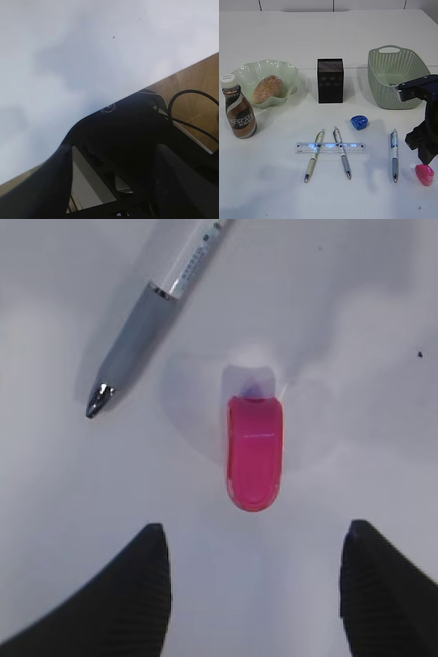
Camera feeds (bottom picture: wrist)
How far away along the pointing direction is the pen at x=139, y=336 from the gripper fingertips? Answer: about 7.4 cm
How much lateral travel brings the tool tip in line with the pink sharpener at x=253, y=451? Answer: right 0.1 cm
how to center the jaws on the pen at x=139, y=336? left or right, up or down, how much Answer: left 4.0 cm, up 3.4 cm
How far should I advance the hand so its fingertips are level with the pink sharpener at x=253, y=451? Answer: about 4.9 cm
